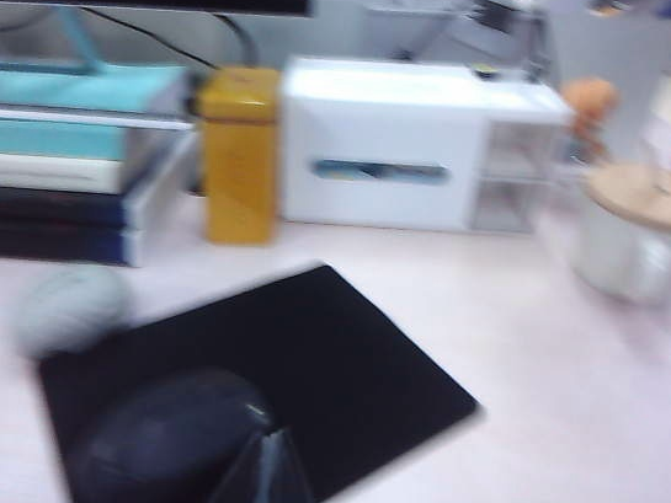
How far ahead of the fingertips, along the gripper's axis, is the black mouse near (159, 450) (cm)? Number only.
10.7
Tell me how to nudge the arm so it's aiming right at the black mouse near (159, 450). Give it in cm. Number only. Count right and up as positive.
-7.1, -15.5
